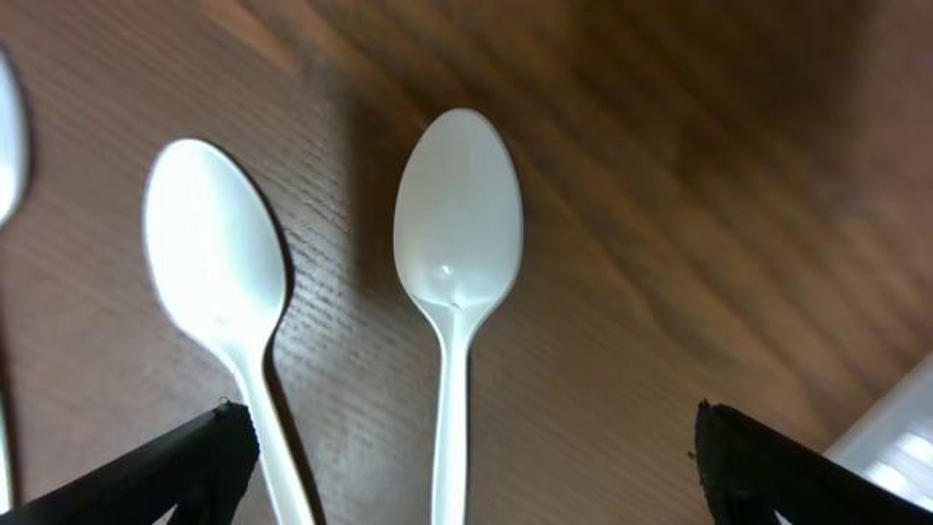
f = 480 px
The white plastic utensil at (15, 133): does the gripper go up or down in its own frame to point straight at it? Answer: Up
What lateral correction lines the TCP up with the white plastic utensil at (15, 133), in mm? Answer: Left: 120 millimeters
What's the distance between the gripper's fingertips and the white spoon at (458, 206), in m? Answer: 0.065 meters
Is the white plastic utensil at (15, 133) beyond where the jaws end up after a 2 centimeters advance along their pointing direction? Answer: Yes
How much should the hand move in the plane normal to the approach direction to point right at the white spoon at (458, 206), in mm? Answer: Left: 3 millimeters, up: 27 millimeters
